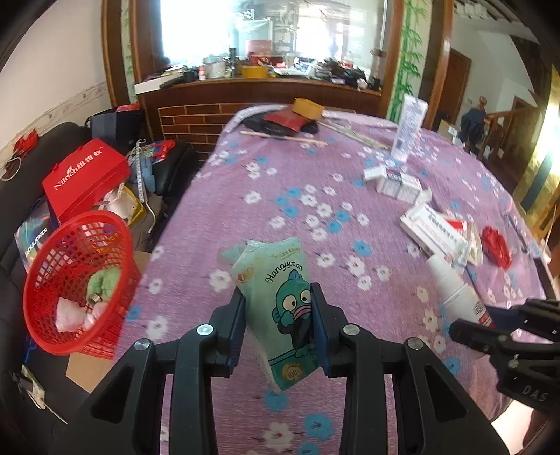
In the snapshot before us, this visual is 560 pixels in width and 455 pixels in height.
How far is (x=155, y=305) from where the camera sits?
18.4 cm

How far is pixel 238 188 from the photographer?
0.318 m

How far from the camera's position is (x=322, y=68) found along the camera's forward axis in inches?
27.95

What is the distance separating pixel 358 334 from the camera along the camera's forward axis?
0.074 m

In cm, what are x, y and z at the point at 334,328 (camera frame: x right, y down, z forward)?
(2.3, 3.9, 8.0)

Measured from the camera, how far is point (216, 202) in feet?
0.958

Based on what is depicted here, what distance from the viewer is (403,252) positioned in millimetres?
249

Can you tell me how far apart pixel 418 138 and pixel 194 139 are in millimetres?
1016

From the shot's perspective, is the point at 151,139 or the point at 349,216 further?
the point at 151,139

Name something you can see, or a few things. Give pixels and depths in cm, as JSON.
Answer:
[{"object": "mint tissue pack", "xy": [280, 308], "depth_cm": 10.2}]

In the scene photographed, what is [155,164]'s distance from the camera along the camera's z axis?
2.637ft

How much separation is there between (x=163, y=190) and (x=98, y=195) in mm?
295

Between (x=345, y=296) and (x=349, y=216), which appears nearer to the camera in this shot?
(x=345, y=296)

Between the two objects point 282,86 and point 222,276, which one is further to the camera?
point 282,86

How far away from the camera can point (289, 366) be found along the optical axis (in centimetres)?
9.6

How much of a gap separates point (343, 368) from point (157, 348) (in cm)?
7.3

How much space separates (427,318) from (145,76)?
141.9cm

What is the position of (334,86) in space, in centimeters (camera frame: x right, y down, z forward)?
(22.5, -59.5, 71.0)
